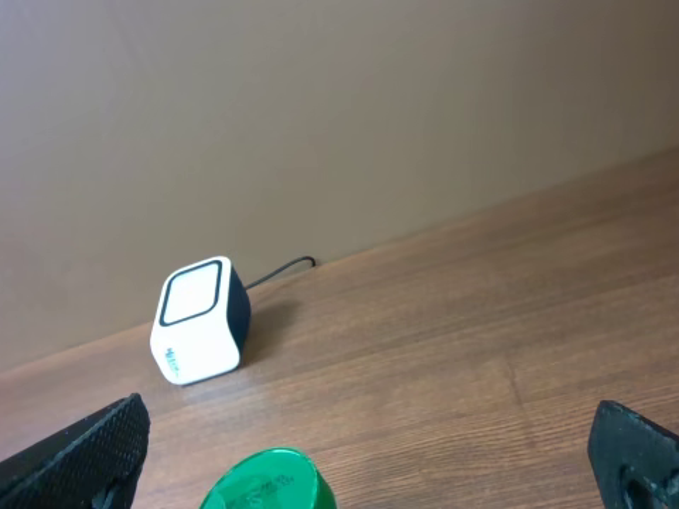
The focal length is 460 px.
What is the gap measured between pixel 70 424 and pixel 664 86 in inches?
31.53

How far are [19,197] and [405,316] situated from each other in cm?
53.5

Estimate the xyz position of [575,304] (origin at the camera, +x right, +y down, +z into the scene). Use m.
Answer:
(0.201, 0.043, 0.377)

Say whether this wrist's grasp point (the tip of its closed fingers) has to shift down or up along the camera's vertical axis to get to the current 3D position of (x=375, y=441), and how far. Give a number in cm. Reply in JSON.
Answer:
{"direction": "down", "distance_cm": 10.2}

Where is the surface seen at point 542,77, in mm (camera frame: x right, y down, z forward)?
(243, -213, 531)

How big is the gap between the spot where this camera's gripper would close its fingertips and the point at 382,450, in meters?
0.252

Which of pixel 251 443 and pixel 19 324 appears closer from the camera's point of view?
pixel 251 443

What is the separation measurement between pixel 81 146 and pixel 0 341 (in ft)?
1.191

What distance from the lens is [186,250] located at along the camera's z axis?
2.149 feet

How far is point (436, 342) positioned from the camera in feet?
1.331

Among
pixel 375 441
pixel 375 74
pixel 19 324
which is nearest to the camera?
pixel 375 441

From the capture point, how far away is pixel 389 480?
0.298 m

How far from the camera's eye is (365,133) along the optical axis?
571mm

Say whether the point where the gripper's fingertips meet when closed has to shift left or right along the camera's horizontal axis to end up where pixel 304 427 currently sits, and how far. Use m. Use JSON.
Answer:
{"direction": "left", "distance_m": 0.034}

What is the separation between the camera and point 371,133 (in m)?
0.571

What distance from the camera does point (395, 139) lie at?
1.877ft

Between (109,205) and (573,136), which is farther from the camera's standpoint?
(109,205)

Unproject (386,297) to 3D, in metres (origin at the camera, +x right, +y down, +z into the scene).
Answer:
(0.053, 0.047, 0.505)

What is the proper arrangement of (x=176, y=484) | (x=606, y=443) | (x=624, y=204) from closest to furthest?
(x=606, y=443)
(x=176, y=484)
(x=624, y=204)

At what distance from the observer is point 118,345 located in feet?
2.202

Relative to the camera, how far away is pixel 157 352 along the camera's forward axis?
0.490 metres

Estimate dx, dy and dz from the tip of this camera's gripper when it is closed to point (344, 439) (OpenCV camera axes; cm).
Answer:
(-0.2, 10.5, 25.3)

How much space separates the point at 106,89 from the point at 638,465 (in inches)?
24.87

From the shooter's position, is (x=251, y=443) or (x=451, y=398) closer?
(x=451, y=398)

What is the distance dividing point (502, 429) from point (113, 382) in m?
0.478

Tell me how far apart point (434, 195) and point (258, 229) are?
0.800ft

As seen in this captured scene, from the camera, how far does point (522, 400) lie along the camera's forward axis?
0.312 metres
